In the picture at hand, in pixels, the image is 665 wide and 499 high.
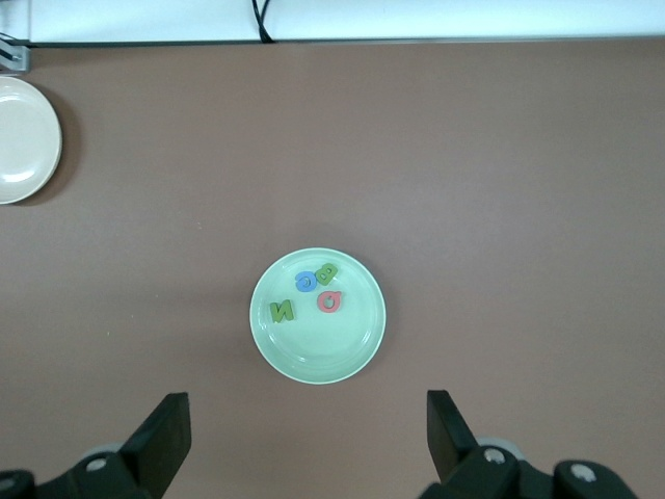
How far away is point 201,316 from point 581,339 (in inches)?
22.33

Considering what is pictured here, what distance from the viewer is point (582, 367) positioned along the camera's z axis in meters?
0.579

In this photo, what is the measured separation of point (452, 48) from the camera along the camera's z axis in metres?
0.595

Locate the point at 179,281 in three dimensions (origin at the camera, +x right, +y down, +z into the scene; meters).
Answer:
(-0.242, 0.047, 0.624)

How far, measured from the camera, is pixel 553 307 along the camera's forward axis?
22.92 inches

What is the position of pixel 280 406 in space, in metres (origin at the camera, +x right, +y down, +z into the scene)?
(-0.084, 0.238, 0.611)

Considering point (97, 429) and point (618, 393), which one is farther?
point (97, 429)

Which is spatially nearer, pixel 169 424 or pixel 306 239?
pixel 169 424

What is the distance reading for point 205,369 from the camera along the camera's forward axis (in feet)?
2.035

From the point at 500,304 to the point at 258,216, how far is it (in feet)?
1.258

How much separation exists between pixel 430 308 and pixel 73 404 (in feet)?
1.917

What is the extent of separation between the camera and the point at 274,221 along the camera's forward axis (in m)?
0.613

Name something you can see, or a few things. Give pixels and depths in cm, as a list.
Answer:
- green plate [322,351]: 60.2 cm
- cream plate [21,139]: 64.0 cm

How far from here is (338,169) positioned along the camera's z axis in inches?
23.88

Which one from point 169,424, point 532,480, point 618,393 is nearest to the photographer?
point 532,480

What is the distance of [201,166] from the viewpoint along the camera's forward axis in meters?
0.622

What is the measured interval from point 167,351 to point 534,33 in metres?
0.731

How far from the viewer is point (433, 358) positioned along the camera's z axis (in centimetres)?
59.5
